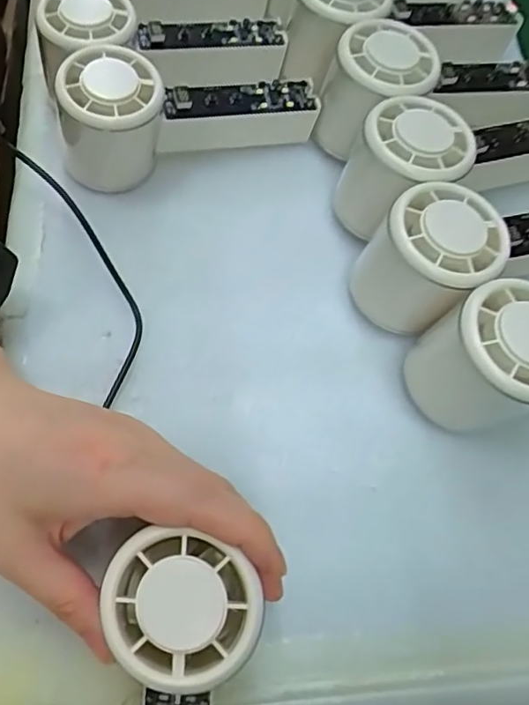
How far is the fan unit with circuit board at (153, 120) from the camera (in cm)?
33.8
